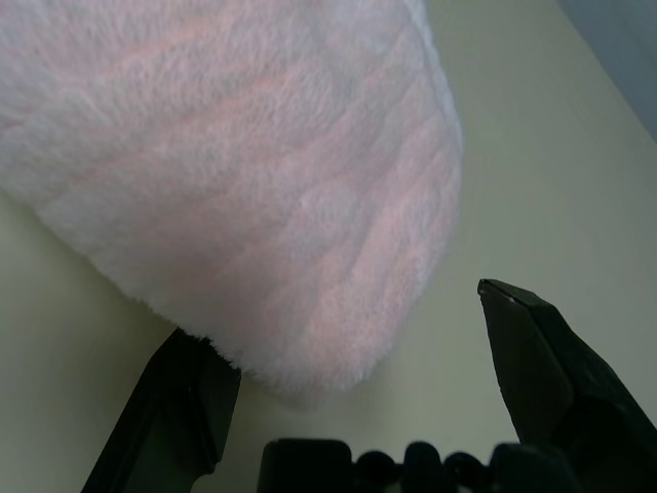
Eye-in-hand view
Q: Give me the depth of the point at (638, 371). In centimetres, please. Number only.
A: 34.2
Q: Identify whichever of the point at (206, 331) and the point at (508, 193) lies farther from the camera.
A: point at (508, 193)
Q: i need the depth for the point at (108, 401)
In centimetres, please. Number only.
A: 12.0
Q: does the point at (128, 457) exceed 3 centimeters in distance from the camera
True or false?
A: true
Q: How far off is the point at (609, 262) from whoever took this picture? In centimetres, please. Number only.
A: 39.7
Q: Can you estimate how far the point at (108, 401) is from the point at (583, 453)? In centimetres, please. Number only.
A: 12.2
Q: Along the viewing direction, how far away is the point at (583, 453)? In centimetres, please. Number only.
A: 7.4
Q: how far between the point at (128, 457) and the point at (206, 331)
In centimetres, please. Number only.
A: 2.9
